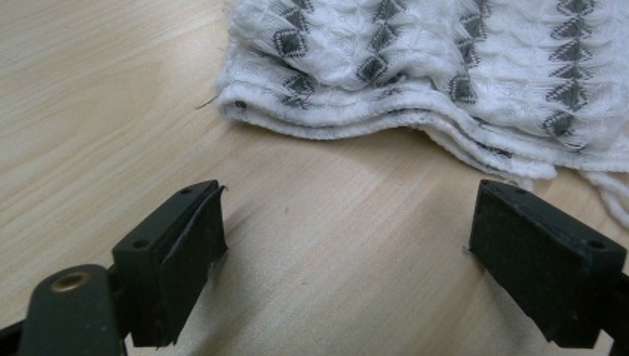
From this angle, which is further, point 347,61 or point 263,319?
point 347,61

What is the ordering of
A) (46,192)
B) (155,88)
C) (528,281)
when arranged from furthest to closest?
1. (155,88)
2. (46,192)
3. (528,281)

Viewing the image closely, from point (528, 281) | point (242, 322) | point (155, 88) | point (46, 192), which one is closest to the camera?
point (528, 281)

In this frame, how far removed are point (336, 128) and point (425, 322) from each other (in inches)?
2.70

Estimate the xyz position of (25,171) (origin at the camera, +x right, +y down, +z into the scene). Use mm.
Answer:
(-106, -3, 117)

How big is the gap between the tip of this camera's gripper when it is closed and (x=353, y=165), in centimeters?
1.4

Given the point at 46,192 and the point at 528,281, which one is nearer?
the point at 528,281

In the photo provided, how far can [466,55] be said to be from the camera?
11.6 cm

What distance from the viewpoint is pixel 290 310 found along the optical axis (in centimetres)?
9.4

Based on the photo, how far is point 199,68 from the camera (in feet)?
0.466

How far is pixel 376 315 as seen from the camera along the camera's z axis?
9.3 cm

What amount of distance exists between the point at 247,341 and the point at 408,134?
91mm

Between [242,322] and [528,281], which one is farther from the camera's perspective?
[242,322]

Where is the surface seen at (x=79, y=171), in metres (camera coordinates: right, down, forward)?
(-0.086, -0.003, 0.117)

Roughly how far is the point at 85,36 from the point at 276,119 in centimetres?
11.1

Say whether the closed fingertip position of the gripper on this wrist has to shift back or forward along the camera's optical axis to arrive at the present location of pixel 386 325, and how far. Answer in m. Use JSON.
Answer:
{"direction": "back", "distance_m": 0.022}

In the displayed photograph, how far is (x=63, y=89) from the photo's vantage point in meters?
0.136

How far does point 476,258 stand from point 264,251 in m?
0.067

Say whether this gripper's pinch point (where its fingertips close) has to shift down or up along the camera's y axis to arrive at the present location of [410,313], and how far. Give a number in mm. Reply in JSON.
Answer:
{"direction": "down", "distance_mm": 32}

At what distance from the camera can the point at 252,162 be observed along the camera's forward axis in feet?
0.390

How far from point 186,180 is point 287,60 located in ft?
0.183

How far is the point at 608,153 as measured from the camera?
0.352 ft

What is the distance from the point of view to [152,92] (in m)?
0.135

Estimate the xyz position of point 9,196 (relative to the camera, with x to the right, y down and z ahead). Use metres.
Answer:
(-0.107, 0.006, 0.112)

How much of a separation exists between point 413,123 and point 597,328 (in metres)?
0.066

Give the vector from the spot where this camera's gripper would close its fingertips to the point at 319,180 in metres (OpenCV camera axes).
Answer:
(-0.008, -0.007, 0.002)

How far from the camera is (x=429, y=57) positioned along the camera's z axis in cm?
10.2
